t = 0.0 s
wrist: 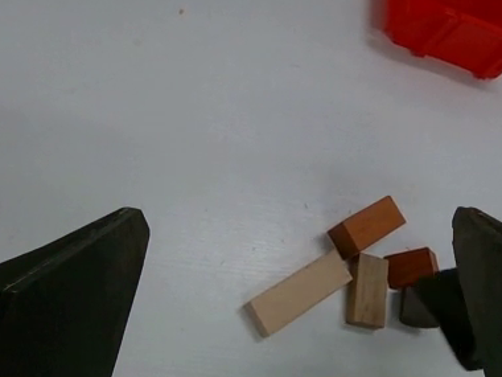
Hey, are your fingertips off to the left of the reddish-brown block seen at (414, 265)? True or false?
True.
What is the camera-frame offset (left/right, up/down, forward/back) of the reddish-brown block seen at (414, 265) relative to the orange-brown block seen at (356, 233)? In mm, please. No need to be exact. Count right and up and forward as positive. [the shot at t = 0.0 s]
[+54, -32, +24]
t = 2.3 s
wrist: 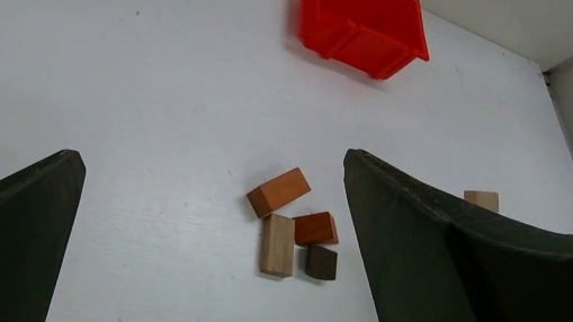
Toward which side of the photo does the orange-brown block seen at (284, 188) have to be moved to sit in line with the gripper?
left
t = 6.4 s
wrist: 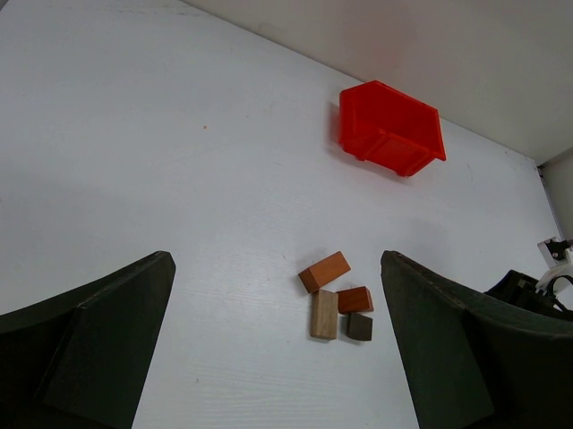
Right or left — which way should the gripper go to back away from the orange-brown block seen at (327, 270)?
left
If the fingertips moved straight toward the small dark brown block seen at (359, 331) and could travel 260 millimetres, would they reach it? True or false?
False.
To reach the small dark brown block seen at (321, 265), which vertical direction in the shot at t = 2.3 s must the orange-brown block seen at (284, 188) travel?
down
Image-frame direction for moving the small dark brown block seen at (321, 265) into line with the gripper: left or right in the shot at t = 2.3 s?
left
